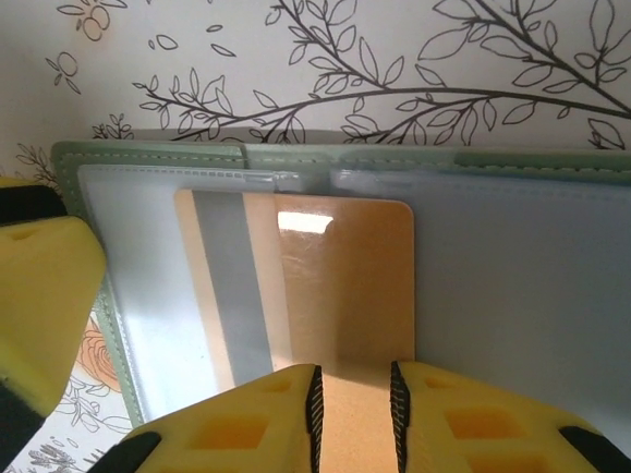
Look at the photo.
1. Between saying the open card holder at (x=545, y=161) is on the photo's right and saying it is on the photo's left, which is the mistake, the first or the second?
The second
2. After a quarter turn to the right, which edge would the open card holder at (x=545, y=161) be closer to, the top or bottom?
Bottom
